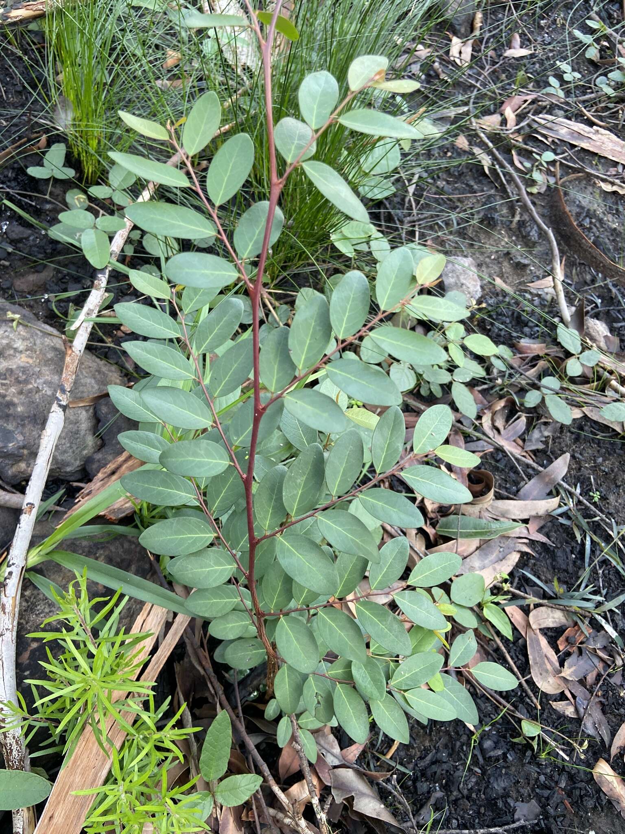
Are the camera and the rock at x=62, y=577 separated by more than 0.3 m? yep
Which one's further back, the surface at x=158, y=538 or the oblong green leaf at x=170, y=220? The surface at x=158, y=538 lies farther out.
